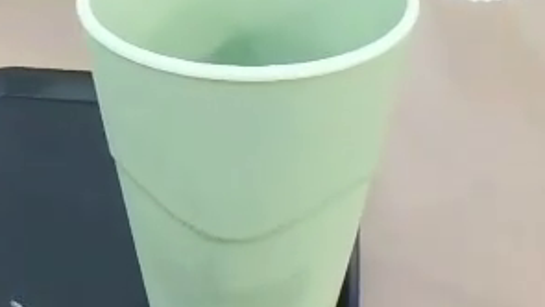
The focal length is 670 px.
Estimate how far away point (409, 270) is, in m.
0.296
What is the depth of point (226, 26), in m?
0.214
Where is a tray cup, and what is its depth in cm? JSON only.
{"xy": [248, 41], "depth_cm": 21.9}
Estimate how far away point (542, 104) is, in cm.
39.4
